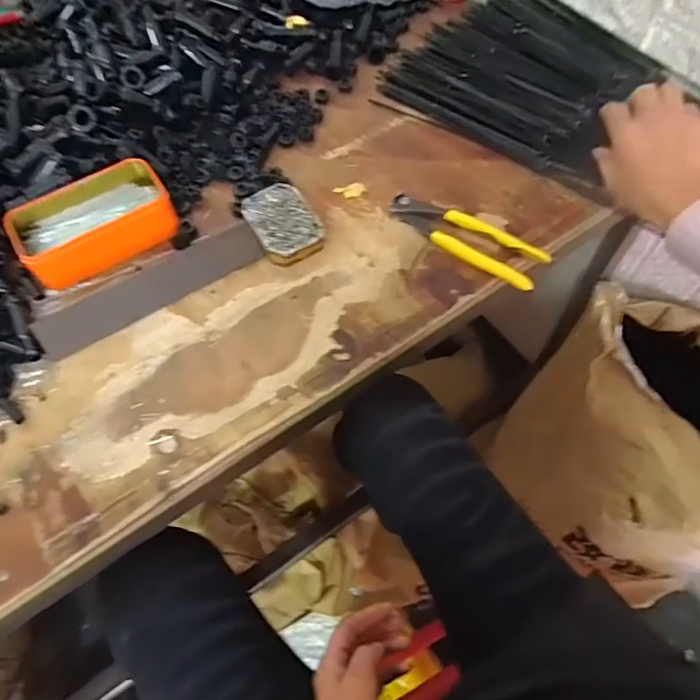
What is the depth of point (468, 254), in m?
0.513
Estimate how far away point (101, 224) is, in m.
0.503
